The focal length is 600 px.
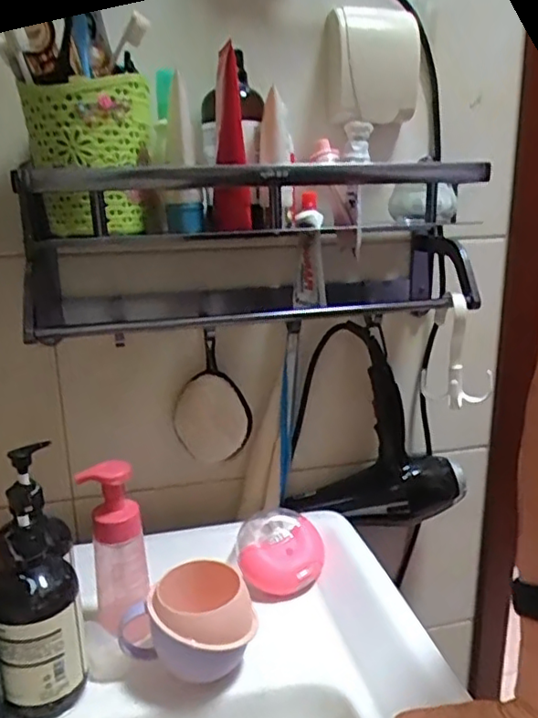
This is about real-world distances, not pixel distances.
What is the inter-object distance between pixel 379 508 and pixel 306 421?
0.486 feet

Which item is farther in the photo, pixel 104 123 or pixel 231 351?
pixel 231 351

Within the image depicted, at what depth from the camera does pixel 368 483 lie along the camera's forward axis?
0.81 metres

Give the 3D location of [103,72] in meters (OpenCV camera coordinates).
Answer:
(-0.154, -0.267, 0.571)

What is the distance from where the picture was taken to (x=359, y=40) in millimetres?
676

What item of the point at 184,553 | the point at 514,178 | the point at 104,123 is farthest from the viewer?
the point at 514,178

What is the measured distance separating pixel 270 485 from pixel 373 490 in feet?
0.45

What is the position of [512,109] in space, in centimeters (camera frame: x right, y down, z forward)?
(31.0, -31.7, 77.1)

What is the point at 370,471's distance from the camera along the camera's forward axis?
0.81m

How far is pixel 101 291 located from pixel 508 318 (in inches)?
20.98

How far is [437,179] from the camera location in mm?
619

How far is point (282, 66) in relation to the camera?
67.7cm

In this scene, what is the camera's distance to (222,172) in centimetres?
57.0

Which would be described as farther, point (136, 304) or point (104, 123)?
point (136, 304)

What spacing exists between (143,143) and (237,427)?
33.5 cm

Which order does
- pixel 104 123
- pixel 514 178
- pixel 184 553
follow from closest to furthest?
pixel 104 123 < pixel 184 553 < pixel 514 178

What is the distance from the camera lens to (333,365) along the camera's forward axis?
2.608ft

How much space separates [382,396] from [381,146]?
1.026 ft

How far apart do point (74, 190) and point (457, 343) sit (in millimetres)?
436

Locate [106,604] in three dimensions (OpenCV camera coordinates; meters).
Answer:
(-0.174, 0.263, 0.645)

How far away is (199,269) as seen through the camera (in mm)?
744

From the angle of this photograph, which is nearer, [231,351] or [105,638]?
[105,638]

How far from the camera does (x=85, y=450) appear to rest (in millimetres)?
880
